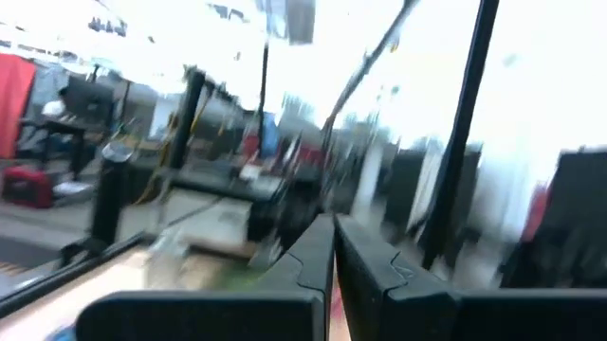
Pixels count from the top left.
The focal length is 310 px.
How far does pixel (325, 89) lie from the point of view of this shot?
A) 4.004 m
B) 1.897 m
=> A
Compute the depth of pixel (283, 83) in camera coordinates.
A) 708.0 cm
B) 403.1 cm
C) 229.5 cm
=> B
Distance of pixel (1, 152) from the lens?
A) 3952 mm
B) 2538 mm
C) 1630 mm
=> A
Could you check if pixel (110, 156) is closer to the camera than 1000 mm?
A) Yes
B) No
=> B
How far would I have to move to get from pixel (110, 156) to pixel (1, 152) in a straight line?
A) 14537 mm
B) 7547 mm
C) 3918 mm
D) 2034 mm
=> C
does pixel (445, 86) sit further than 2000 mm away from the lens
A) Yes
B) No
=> A
